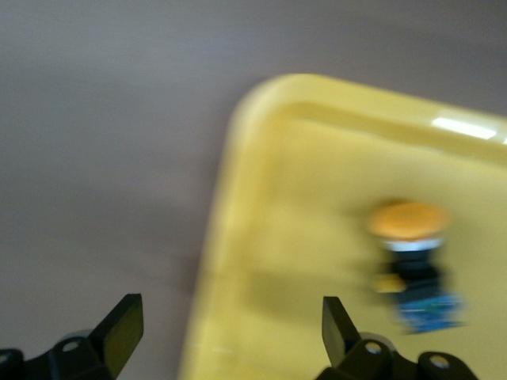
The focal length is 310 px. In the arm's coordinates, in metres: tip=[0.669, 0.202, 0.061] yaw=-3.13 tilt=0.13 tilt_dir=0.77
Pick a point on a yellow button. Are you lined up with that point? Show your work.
Yellow button: pixel (390, 283)
Spot straight below the gripper: (244, 267)
Gap right in the picture ~ 0.097 m
Gap up in the picture ~ -0.012 m
Picture right, in the arm's axes = (cos(yaw), sin(yaw)) = (cos(-3.13), sin(-3.13)) = (-1.000, -0.012)
Picture up, in the arm's axes = (-sin(yaw), cos(yaw)) = (0.012, -1.000)
Move = gap right * picture right + gap up * picture up = 0.097 * (-1.000, -0.012) + (-0.012) * (0.012, -1.000) = (-0.097, 0.011) m
Goal = tip + move = (0.669, 0.202) + (-0.097, 0.011) = (0.572, 0.213) m
Distance to move = sqrt((-0.097)**2 + 0.011**2) = 0.098 m
Lined up (within 0.02 m)? 0.098 >= 0.02, so no
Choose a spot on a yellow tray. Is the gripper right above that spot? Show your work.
Yellow tray: pixel (316, 198)
Spot straight below the gripper: (244, 267)
Gap right in the picture ~ 0.049 m
Gap up in the picture ~ 0.043 m
Picture right, in the arm's axes = (cos(yaw), sin(yaw)) = (cos(-3.13), sin(-3.13)) = (-1.000, -0.012)
Picture up, in the arm's axes = (-sin(yaw), cos(yaw)) = (0.012, -1.000)
Move = gap right * picture right + gap up * picture up = 0.049 * (-1.000, -0.012) + 0.043 * (0.012, -1.000) = (-0.048, -0.044) m
Goal = tip + move = (0.669, 0.202) + (-0.048, -0.044) = (0.621, 0.158) m
Distance to move = sqrt((-0.048)**2 + (-0.044)**2) = 0.065 m
Lined up (within 0.02 m)? 0.065 >= 0.02, so no
